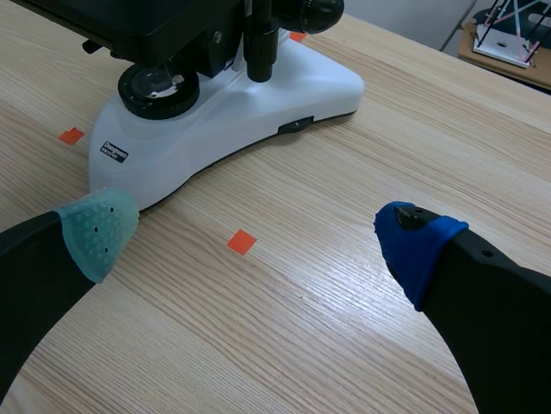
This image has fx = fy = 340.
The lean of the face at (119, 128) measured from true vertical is 64 degrees.
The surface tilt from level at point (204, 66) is 78 degrees.
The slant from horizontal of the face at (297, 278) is 0 degrees.
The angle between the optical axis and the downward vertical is 30 degrees.
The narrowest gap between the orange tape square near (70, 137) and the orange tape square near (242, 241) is 7.8 inches.
